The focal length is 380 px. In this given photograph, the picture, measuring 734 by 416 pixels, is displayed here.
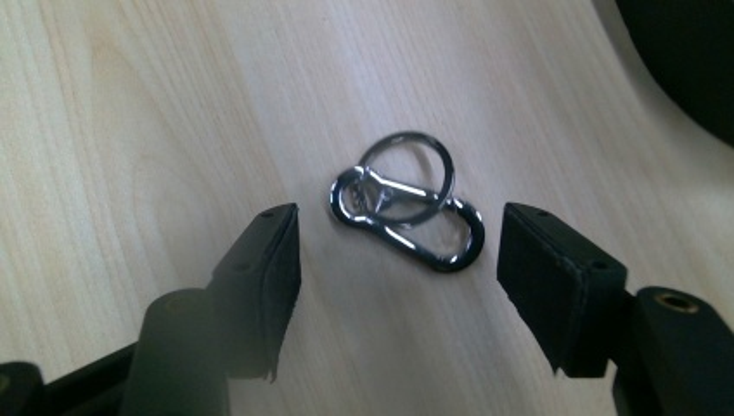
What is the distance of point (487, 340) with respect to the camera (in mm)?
118

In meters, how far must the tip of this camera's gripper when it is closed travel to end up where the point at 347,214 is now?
0.016

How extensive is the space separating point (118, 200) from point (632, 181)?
0.535 ft

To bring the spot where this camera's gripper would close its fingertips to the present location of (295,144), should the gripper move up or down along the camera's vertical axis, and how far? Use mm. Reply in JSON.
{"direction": "up", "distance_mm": 26}

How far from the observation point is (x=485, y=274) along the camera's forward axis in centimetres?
11.9

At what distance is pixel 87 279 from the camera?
0.112 m

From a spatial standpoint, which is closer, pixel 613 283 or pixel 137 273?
pixel 613 283

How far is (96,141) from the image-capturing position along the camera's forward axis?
0.373ft

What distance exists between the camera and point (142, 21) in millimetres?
116

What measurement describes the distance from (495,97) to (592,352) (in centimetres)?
8.1

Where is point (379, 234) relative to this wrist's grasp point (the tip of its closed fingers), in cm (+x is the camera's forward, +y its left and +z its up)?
(0.4, 0.5, -0.2)

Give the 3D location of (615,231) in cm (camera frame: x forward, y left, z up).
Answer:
(12.2, -8.1, -0.8)

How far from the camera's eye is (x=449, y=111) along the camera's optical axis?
120 millimetres

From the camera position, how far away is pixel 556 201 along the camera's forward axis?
12.1 cm

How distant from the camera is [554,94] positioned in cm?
12.2

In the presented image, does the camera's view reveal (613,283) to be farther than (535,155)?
No

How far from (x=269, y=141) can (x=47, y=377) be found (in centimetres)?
9.5

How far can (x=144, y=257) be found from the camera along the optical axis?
0.372 ft

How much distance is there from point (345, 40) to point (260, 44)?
27 mm

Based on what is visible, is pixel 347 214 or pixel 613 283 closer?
pixel 613 283

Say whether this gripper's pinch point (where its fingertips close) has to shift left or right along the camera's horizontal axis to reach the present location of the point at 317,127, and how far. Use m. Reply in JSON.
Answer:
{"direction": "left", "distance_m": 0.024}

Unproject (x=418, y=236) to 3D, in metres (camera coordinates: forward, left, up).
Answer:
(0.118, -0.016, -0.009)

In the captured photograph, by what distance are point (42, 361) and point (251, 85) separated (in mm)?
103

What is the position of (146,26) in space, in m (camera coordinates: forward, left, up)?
(0.116, 0.068, 0.056)

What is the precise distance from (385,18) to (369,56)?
0.014m
